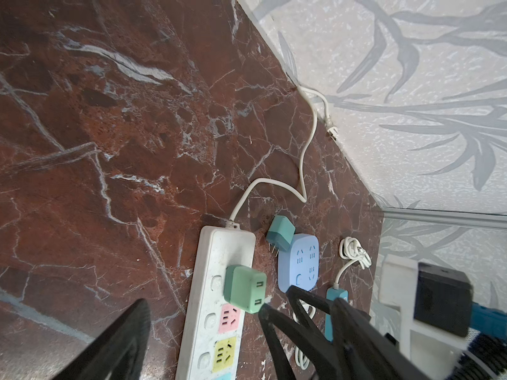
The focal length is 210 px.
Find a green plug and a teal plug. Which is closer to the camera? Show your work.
Green plug: pixel (245, 280), depth ≈ 24.9 cm
Teal plug: pixel (280, 232), depth ≈ 35.5 cm
Comparison: 24.9 < 35.5
Closer to the camera: green plug
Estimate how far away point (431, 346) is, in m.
0.135
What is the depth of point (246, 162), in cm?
33.6
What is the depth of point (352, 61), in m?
0.385
